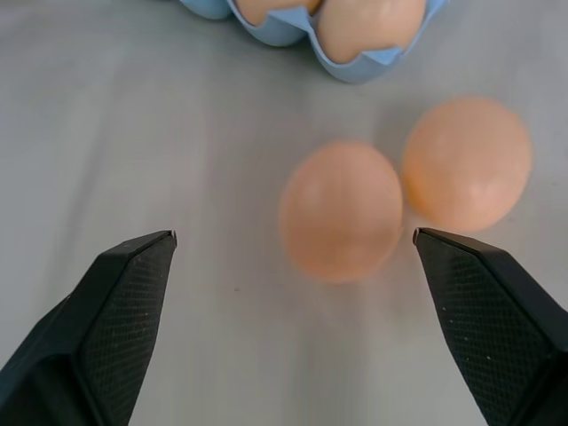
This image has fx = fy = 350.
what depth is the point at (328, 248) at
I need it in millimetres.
112 mm
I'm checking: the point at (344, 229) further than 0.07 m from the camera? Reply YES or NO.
YES
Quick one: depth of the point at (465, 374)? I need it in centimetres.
7.6 cm
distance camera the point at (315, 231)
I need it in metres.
0.113 m
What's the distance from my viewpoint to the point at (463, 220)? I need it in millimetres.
123 mm
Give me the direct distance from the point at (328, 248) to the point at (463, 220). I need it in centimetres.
5.1 cm
